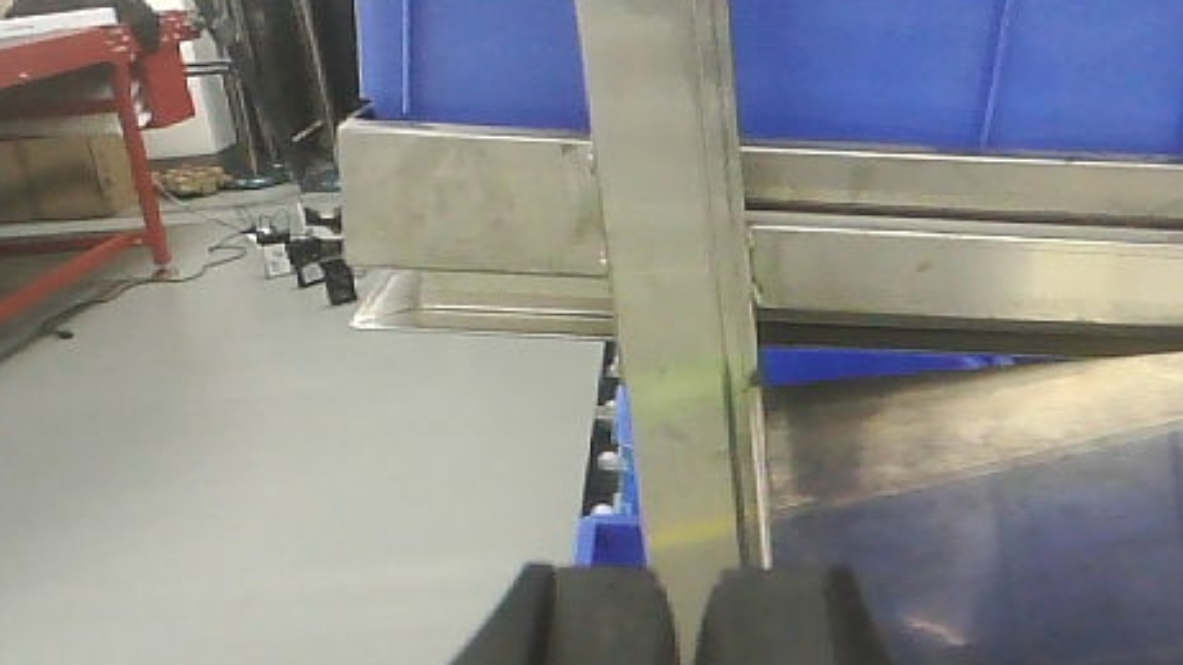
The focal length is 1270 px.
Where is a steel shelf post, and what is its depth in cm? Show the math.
Location: (671, 186)
Endpoints: (607, 231), (742, 214)
Size in the image = √((742 - 607)² + (231 - 214)²) = 136 px
True size ≈ 6.0 cm
Depth = focal length · true size / size in the image = 1270 · 6.0 / 136 = 56.0 cm
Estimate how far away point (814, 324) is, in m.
0.598
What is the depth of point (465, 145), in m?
0.600
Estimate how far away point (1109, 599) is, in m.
0.383
